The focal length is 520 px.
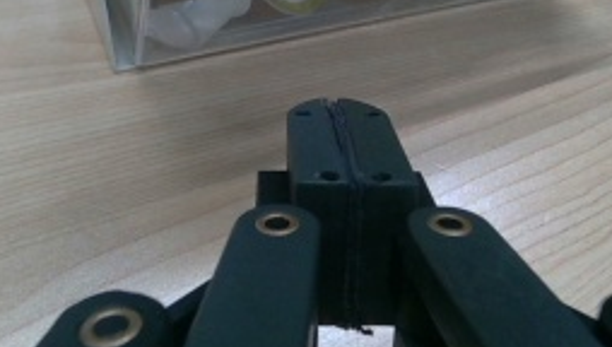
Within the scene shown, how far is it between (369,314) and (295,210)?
0.024 metres

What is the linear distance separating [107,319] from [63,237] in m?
0.123

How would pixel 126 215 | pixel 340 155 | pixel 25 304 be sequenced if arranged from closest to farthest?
pixel 340 155 < pixel 25 304 < pixel 126 215

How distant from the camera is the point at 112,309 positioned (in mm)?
64

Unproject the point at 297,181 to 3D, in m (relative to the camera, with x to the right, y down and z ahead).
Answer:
(-0.001, 0.001, 0.089)

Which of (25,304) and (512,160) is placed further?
(512,160)

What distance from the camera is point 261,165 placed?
203mm

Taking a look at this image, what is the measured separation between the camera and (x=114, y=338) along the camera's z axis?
61mm

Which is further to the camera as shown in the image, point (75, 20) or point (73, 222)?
point (75, 20)

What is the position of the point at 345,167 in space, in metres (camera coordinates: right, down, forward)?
(0.007, -0.001, 0.093)

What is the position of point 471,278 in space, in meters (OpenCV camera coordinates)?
(0.021, 0.013, 0.067)

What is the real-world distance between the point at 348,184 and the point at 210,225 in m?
0.106

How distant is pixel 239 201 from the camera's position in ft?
0.629

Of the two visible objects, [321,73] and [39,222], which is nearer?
[39,222]

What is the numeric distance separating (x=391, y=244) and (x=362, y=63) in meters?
0.170

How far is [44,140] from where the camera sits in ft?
0.628

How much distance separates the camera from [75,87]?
0.208 m

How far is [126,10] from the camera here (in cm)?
18.7

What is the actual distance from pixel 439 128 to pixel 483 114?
1.03 inches

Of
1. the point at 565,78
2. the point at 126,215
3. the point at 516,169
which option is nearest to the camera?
the point at 126,215

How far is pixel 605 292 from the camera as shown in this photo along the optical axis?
19.9cm

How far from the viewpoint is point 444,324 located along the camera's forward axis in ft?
0.217

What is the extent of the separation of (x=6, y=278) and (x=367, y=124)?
12.4cm
